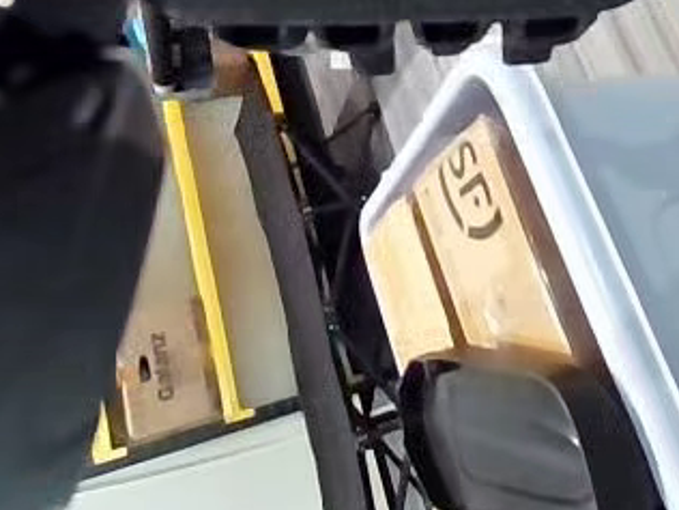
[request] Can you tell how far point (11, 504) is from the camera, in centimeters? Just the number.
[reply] 6.6
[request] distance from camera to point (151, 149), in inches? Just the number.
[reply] 2.4
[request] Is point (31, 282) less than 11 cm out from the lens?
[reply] Yes
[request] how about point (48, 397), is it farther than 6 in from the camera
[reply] No
